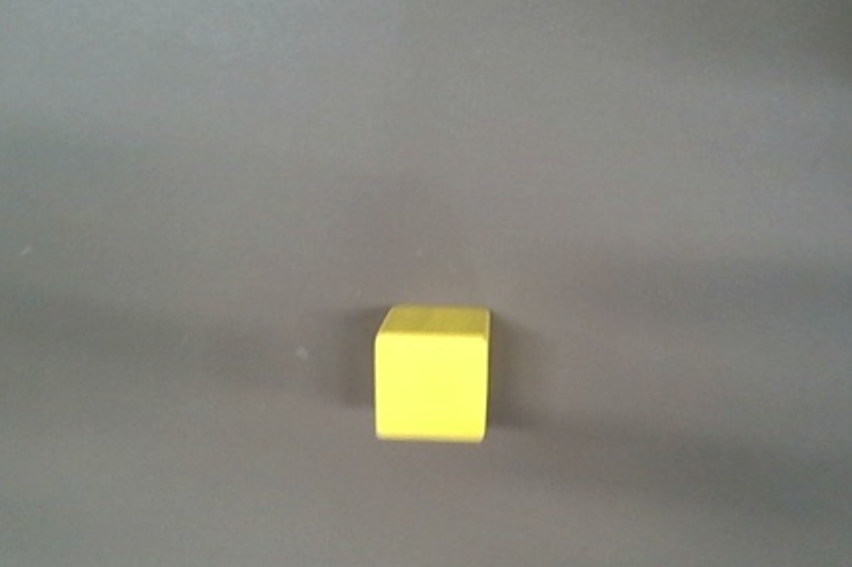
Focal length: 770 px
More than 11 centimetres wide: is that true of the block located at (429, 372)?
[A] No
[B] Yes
A
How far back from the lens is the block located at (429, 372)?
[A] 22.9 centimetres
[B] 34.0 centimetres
B
